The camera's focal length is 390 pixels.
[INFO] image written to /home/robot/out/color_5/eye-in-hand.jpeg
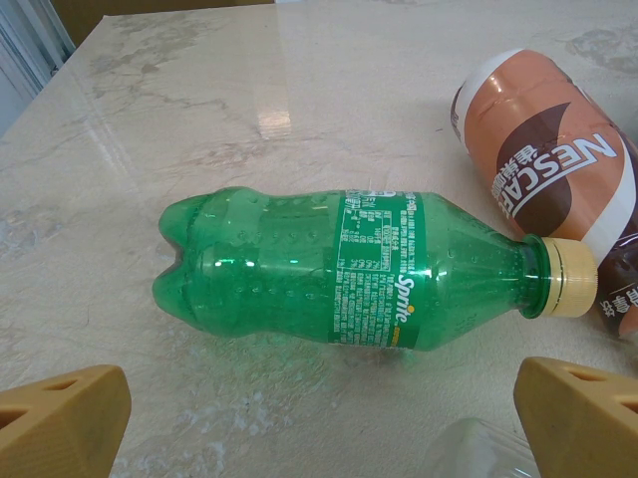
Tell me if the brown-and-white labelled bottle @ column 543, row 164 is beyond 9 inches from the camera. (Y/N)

N

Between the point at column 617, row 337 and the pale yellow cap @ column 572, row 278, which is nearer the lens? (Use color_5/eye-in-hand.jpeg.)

the pale yellow cap @ column 572, row 278

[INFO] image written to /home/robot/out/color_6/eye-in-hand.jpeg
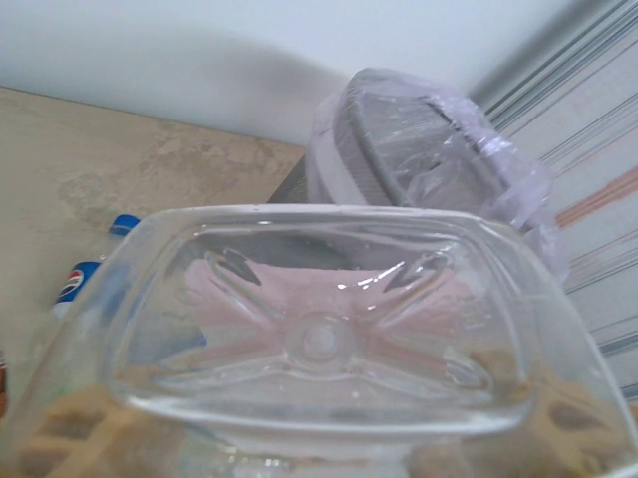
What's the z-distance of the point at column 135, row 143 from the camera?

20.2 inches

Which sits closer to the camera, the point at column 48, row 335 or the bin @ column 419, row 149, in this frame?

the point at column 48, row 335

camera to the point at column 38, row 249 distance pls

14.7 inches

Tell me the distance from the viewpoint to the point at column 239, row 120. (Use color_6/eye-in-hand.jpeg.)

25.8 inches

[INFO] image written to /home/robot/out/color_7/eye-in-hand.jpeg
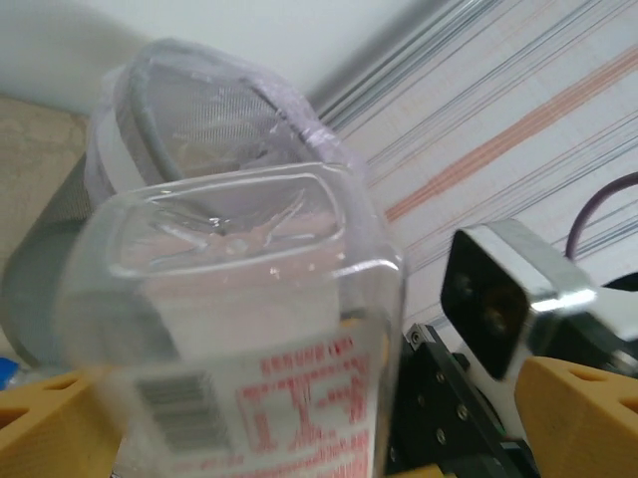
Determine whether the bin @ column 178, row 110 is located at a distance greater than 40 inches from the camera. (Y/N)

N

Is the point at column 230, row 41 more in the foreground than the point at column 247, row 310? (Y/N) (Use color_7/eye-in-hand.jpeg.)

N

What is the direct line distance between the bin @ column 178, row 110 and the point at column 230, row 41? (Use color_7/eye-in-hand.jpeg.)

11.9 inches

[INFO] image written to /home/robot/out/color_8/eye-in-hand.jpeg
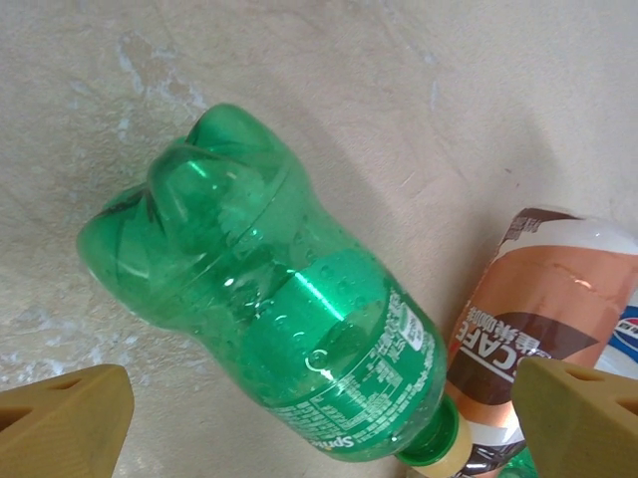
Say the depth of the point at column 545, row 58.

8.6 inches

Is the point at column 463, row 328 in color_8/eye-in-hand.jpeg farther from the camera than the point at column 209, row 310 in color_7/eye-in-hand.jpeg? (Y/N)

Y

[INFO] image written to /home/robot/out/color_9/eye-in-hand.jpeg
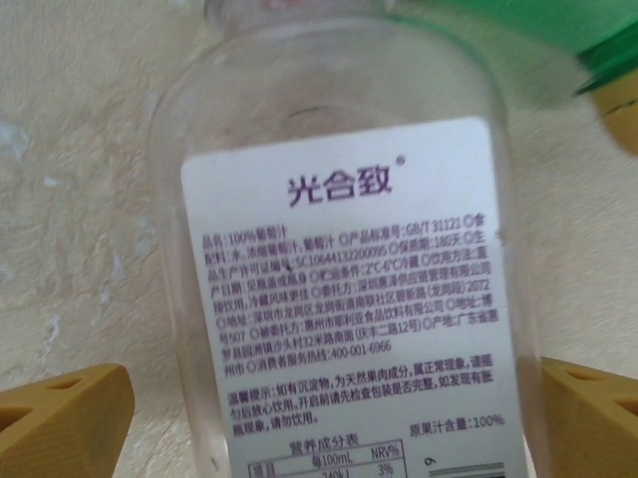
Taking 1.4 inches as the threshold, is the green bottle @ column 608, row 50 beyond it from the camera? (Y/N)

Y

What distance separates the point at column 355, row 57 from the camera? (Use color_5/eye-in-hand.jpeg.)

13.1 inches

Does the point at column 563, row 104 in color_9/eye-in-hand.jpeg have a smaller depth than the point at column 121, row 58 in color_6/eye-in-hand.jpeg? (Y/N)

Y

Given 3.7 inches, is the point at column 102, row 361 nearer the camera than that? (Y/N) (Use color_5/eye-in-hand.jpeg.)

N

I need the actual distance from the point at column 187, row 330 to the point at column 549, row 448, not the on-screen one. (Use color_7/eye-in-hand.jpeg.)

3.1 inches

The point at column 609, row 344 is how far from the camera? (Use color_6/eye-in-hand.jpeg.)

25.9 inches

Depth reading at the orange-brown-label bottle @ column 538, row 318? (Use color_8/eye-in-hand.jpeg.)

6.3 inches

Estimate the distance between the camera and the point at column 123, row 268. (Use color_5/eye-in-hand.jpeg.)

8.1 inches

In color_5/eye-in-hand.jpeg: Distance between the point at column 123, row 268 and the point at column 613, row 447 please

8.2 inches

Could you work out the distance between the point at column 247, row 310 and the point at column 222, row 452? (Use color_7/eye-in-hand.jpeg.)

1.6 inches

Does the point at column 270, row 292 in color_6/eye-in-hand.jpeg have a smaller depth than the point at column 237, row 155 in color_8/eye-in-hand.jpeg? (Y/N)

N

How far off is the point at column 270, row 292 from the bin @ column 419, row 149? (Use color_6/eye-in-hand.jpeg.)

13.9 inches

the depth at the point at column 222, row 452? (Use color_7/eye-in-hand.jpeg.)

3.4 inches

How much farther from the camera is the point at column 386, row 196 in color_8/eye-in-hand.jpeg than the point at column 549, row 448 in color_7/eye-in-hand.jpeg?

3.8 inches

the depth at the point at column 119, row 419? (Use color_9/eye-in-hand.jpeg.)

3.6 inches

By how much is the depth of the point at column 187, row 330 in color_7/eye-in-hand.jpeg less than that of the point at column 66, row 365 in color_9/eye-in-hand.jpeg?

1.6 inches

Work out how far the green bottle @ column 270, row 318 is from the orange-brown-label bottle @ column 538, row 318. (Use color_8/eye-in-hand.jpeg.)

4.8 inches

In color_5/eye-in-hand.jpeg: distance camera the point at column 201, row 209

5.8 inches

